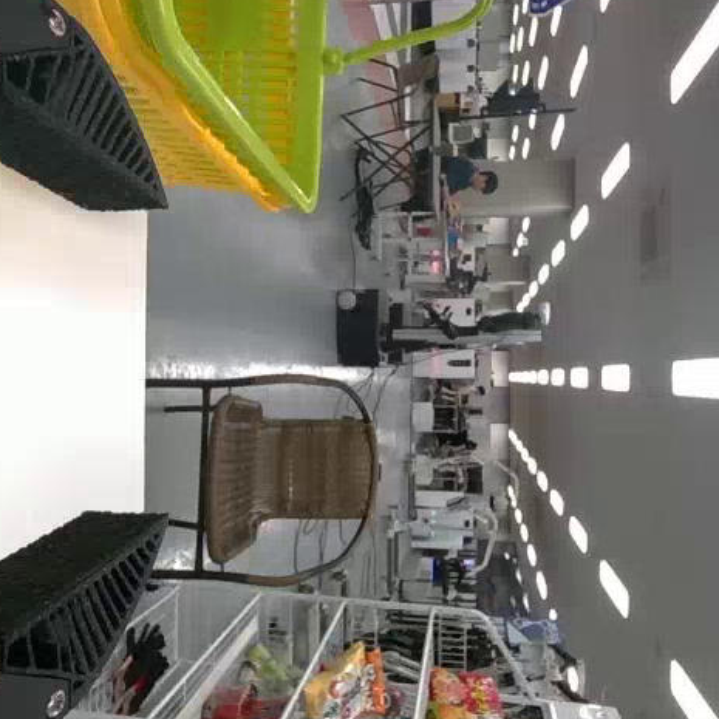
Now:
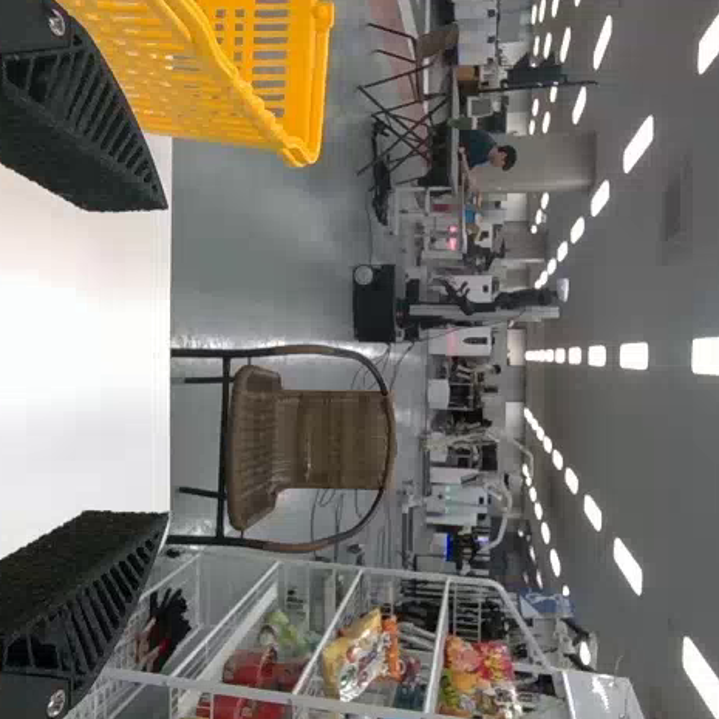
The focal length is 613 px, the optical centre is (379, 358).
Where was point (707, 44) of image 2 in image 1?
[678, 76]
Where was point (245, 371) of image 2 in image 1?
[225, 401]
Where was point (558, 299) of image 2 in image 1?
[540, 322]
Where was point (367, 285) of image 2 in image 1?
[350, 309]
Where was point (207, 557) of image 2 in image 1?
[186, 591]
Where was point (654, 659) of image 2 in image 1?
[641, 684]
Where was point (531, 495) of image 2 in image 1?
[516, 517]
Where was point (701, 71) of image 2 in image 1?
[674, 101]
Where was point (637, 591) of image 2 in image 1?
[625, 614]
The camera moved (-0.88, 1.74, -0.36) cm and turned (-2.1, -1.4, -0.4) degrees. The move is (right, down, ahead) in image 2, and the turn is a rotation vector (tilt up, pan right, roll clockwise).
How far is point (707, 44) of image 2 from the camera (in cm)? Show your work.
Match in image 1: (678, 76)
Lens distortion: small
With the camera's turn undone = (678, 76) rotated by (2.1, 1.4, 0.4) degrees = (704, 47)
Disparity in x = 704 - 707 = -3 px, too small to triangulate
Depth ≈ 459.0 cm
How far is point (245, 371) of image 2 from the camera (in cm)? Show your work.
Match in image 1: (225, 401)
Lens distortion: small
With the camera's turn undone = (225, 401) rotated by (2.1, 1.4, 0.4) degrees = (241, 377)
Disparity in y = 377 - 371 = 6 px, too small to triangulate
Depth ≈ 157.3 cm
